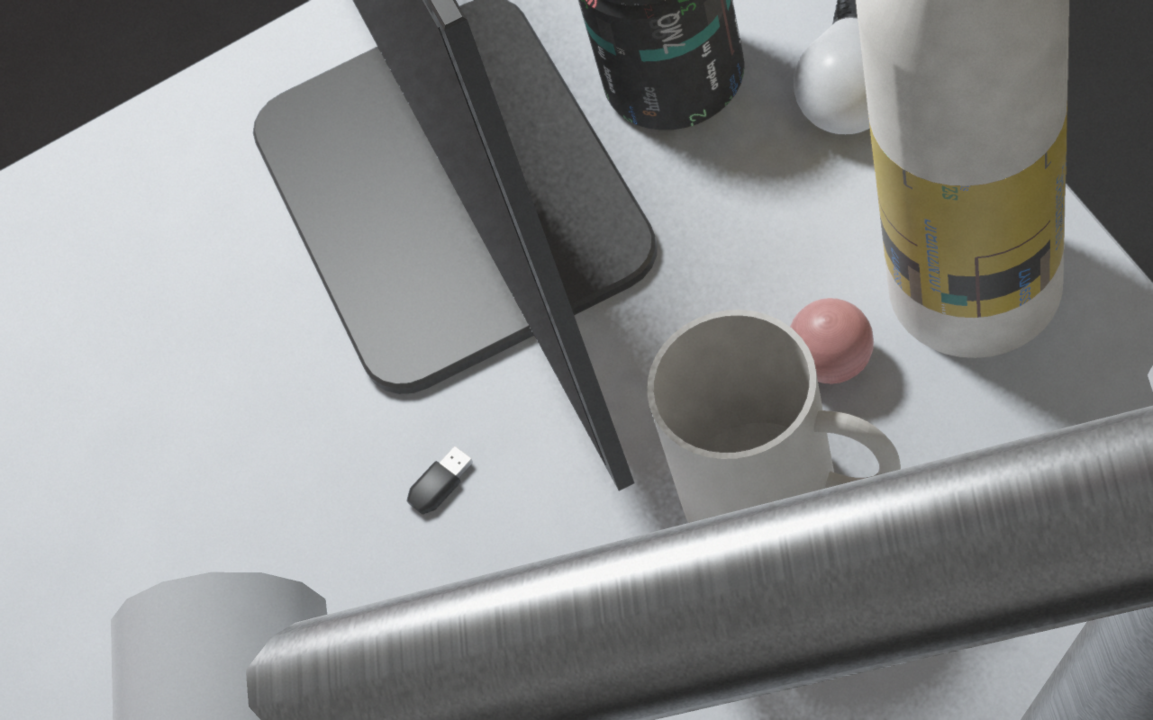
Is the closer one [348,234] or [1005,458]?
[1005,458]

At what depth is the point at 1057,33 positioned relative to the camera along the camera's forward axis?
0.888 metres

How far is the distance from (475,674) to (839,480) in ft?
1.647

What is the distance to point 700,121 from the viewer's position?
3.855ft

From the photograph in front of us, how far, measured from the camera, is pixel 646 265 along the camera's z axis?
3.721 ft

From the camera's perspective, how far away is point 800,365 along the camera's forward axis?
3.274ft

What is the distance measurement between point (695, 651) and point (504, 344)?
0.602 m

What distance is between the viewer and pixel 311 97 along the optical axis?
4.032ft

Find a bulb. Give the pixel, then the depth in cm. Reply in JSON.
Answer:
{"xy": [834, 76], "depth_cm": 111.9}

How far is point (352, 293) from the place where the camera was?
1.157m

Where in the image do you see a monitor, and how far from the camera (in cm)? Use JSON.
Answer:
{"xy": [417, 225], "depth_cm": 117.2}

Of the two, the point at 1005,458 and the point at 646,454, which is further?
the point at 646,454

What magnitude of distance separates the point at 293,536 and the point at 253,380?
0.324ft

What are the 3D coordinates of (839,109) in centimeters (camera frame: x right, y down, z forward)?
(13.7, -13.1, 112.4)

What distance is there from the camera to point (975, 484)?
0.520m

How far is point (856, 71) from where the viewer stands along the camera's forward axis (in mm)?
1117

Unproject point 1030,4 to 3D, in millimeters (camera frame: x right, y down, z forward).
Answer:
(184, -144, 874)

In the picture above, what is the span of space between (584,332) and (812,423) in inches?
7.65

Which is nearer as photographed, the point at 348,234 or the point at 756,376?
the point at 756,376
